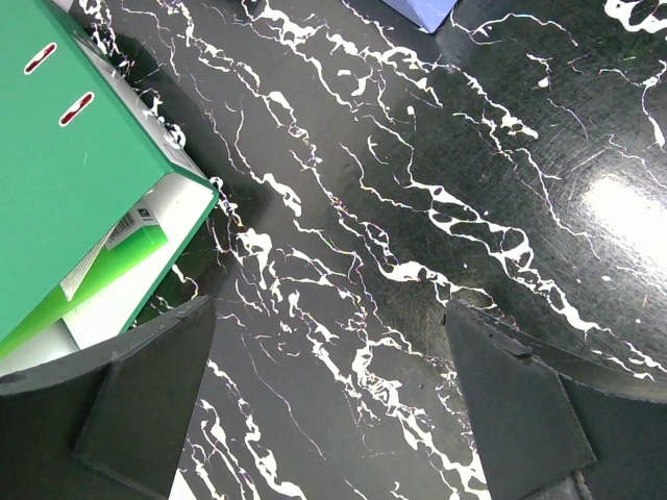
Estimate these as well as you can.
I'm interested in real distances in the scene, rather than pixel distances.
> Could you work out the distance between point x=592, y=111 and point x=172, y=140?
Measured point to point, point x=592, y=111 and point x=172, y=140 are 36.2 cm apart.
> Determine the distance from point x=487, y=94 to point x=43, y=456.
The real-world distance between point x=487, y=94 and point x=43, y=456 is approximately 30.3 cm.
> I'm trying to tell which is farther from the camera, point x=274, y=390 or point x=487, y=94.
Of point x=274, y=390 and point x=487, y=94, the one with the larger depth is point x=274, y=390.
> Please report the distance between the lens and point x=471, y=359.
Point x=471, y=359 appears at a camera distance of 12.3 cm.
> Depth to point x=592, y=111, please.
The camera depth at point x=592, y=111 is 25.4 cm.
> How much distance separates the camera from point x=330, y=47?
The photo places point x=330, y=47 at a depth of 33.7 cm.
